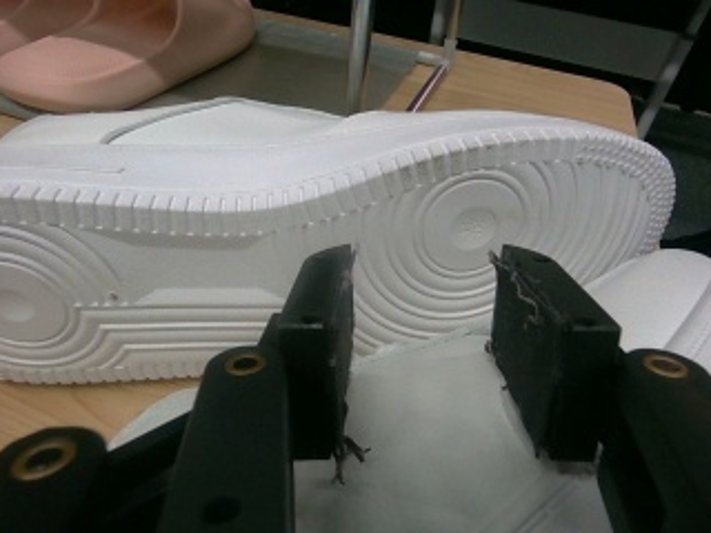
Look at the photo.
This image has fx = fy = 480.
The point at <72, 385> has a depth from the camera of 19.3 centimetres.
In this image, the depth of the point at <374, 205> is roughly 14.8 centimetres.
From the viewpoint of this photo, the point at <274, 260> is 15.4 centimetres away.
The camera sees the point at <132, 500> at a depth of 6.4 centimetres.
The actual distance between the point at <529, 196> and the point at <374, 205> is close to 5.3 centimetres.
The estimated distance from the point at <554, 254> to the point at <132, 500> is 15.5 centimetres.
